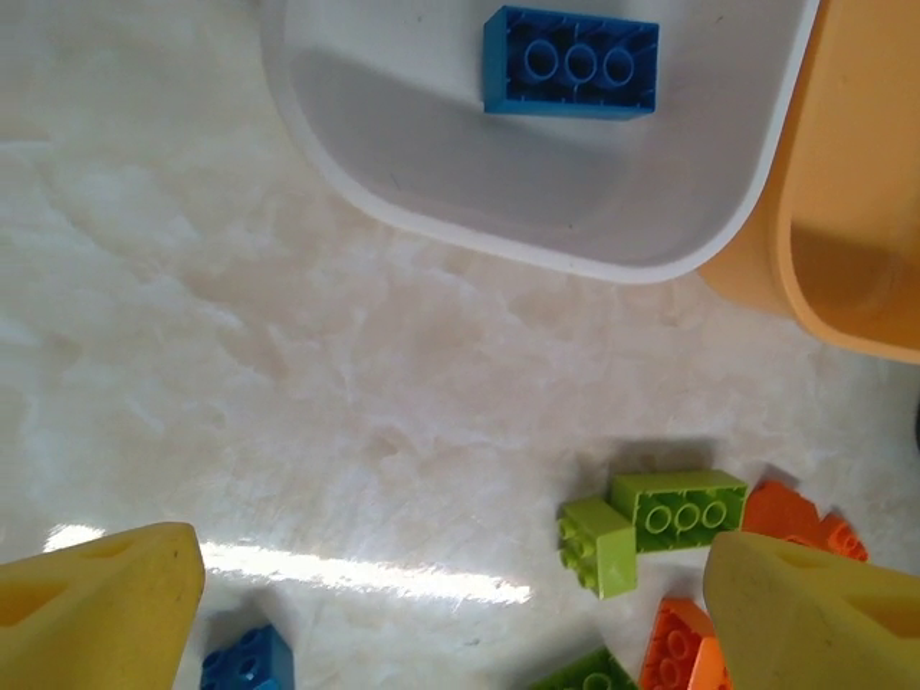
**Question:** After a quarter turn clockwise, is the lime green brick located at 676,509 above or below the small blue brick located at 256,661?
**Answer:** below

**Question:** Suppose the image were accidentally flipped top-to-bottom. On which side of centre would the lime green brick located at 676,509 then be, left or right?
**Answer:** right

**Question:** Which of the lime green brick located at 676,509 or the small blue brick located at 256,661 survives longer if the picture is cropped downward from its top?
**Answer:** the small blue brick

